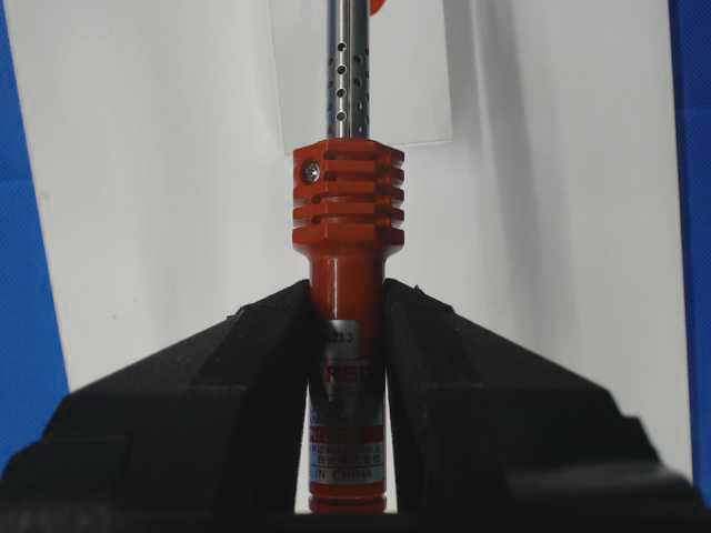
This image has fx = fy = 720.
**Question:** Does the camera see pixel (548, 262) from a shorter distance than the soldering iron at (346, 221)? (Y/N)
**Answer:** N

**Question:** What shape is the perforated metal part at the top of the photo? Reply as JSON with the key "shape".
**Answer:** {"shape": "cylinder"}

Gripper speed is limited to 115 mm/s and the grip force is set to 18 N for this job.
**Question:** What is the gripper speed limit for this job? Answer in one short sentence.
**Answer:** The gripper speed limit is 115 mm/s.

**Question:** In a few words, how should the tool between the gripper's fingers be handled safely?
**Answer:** By the handle, avoiding the metal end

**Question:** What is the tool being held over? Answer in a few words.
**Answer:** A white surface with blue around it

